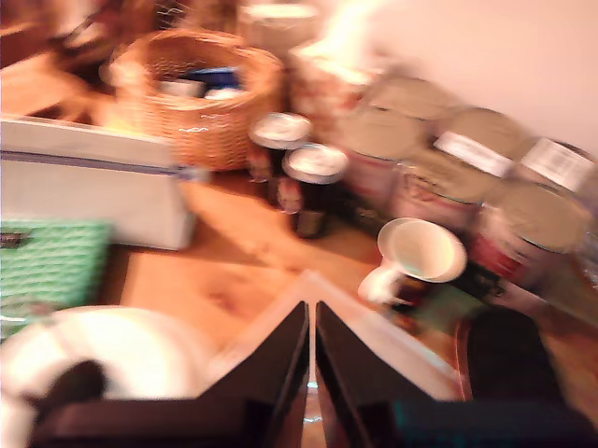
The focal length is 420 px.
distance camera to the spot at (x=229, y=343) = 44.5 cm
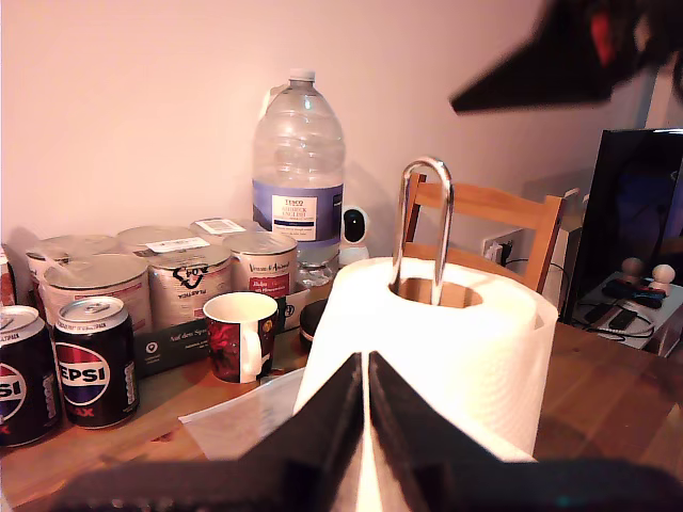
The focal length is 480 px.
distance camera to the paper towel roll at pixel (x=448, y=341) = 20.0 cm
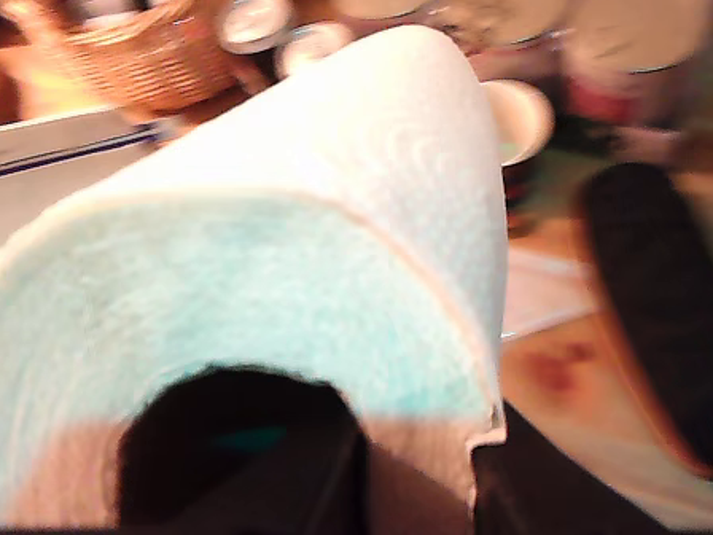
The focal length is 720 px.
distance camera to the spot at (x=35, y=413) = 10.2 cm
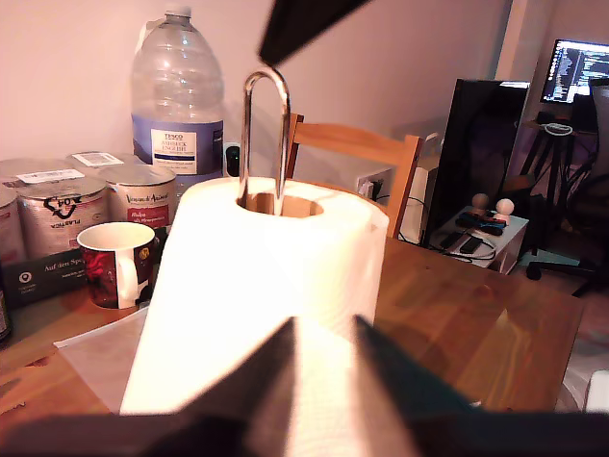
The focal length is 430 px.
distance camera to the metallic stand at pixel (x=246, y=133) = 22.1 cm
